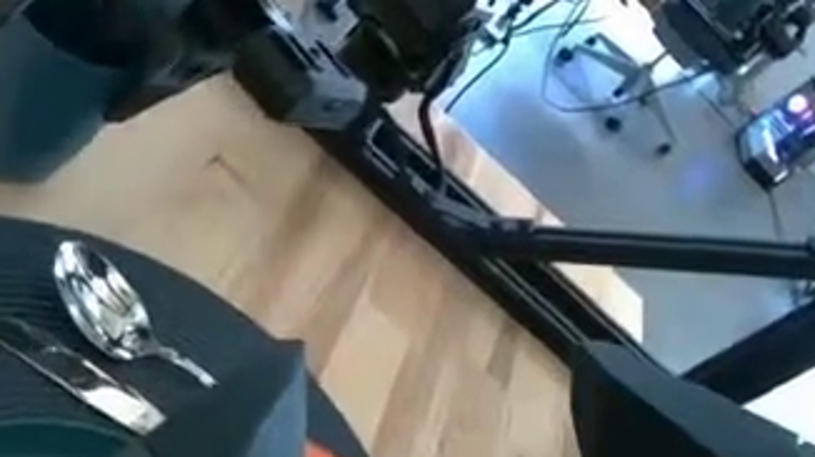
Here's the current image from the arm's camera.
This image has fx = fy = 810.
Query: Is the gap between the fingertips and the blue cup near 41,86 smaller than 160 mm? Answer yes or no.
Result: no
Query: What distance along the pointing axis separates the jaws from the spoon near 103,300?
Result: roughly 24.4 cm
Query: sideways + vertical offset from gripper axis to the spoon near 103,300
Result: 13.8 cm left; 9.9 cm down
